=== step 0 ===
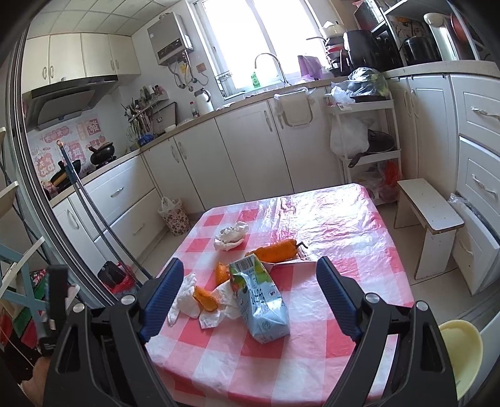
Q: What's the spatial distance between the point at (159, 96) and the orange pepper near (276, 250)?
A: Close to 196.8 centimetres.
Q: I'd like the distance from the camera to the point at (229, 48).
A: It's about 136.3 centimetres away.
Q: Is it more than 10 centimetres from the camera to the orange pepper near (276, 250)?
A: yes
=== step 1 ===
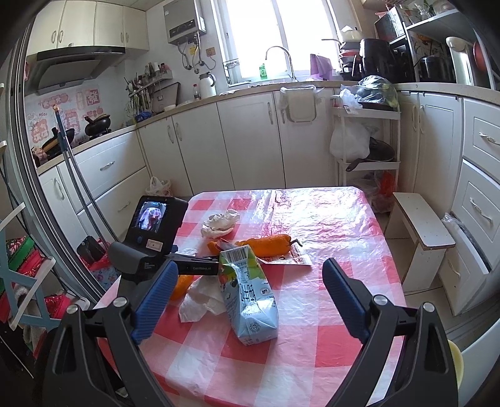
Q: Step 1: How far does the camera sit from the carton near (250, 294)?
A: About 20.8 centimetres from the camera.
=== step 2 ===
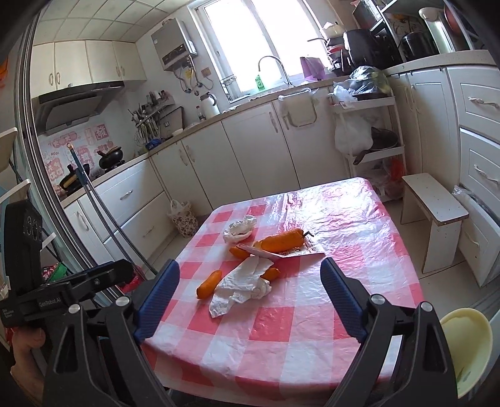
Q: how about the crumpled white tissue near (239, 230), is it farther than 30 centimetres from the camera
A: yes
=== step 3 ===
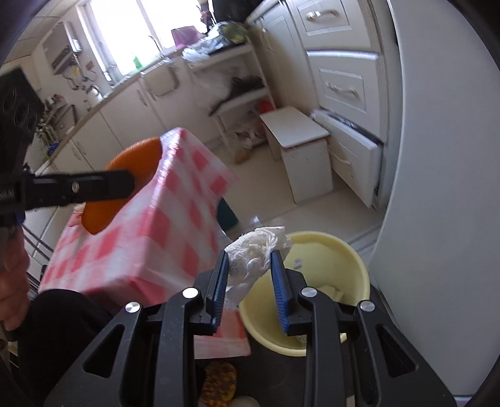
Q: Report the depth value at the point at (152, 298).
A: The depth is 17.5 centimetres.
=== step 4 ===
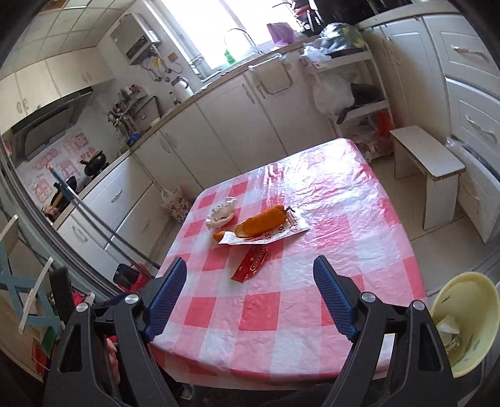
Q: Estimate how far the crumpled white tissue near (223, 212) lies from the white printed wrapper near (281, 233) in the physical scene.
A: About 15.0 centimetres, straight-line.
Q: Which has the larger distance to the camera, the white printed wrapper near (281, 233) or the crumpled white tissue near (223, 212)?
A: The more distant is the crumpled white tissue.
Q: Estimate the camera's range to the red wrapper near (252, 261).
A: Roughly 30.9 centimetres from the viewpoint.
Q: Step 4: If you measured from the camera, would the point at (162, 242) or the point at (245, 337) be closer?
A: The point at (245, 337) is closer to the camera.
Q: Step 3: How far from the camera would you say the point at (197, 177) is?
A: It's roughly 49.0 centimetres from the lens.
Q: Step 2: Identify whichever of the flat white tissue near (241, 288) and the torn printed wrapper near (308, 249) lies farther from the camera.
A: Probably the torn printed wrapper.
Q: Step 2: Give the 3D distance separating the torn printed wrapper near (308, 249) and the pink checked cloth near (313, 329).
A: Roughly 15.9 centimetres in a straight line.
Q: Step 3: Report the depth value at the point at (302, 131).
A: The point at (302, 131) sits about 60.3 centimetres away.
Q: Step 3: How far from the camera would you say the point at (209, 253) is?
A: The camera is 40.7 centimetres from the point at (209, 253).
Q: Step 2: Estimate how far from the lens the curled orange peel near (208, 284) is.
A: About 31.6 centimetres.
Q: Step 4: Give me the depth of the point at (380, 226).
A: The point at (380, 226) sits about 22.5 centimetres away.
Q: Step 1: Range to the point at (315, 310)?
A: Roughly 21.5 centimetres.
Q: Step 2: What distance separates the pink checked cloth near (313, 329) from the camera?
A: Roughly 19.7 centimetres.
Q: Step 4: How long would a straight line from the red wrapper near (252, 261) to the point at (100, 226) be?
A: Roughly 118.5 centimetres.
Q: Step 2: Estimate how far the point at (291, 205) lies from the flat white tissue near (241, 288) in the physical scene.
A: Estimated: 28.3 centimetres.
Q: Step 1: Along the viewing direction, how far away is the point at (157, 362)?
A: Roughly 16.6 centimetres.
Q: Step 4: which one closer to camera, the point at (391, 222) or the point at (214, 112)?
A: The point at (391, 222) sits closer.
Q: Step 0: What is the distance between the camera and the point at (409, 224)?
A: Close to 73.3 centimetres.
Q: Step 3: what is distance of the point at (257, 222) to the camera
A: Roughly 74.1 centimetres.
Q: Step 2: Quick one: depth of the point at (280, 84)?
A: Depth: 144.2 centimetres.
